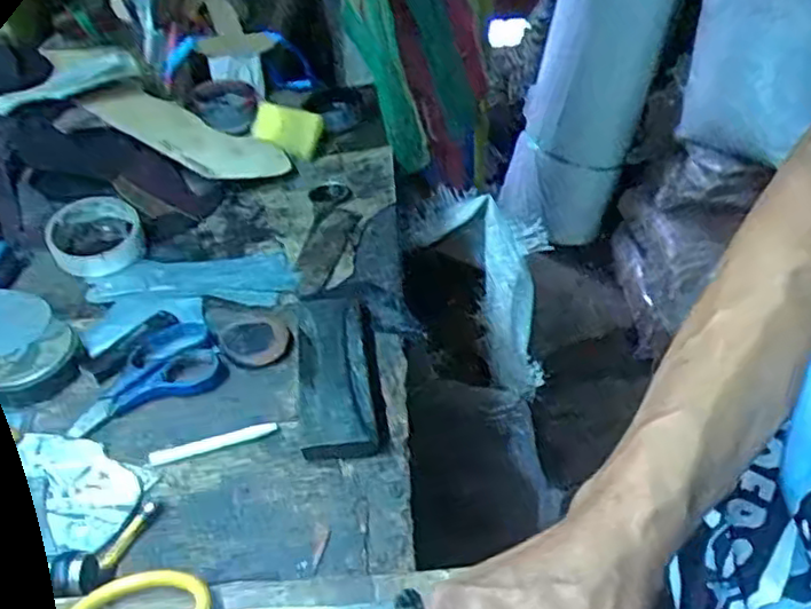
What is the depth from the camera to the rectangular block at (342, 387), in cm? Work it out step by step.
Edge pixels: (333, 297), (346, 459)
Real size across the view ≈ 12.1 cm
Size in the image = √((346 − 333)² + (459 − 297)²) = 163 px
Focal length ≈ 750 px
Distance = focal length × real size ÷ size in the image = 750 × 12.1 ÷ 163 = 55.7 cm
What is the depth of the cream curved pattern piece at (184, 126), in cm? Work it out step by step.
Edge pixels: (87, 95), (276, 177)
Real size across the view ≈ 22.9 cm
Size in the image = √((276 − 87)² + (177 − 95)²) = 206 px
Distance = focal length × real size ÷ size in the image = 750 × 22.9 ÷ 206 = 83.4 cm
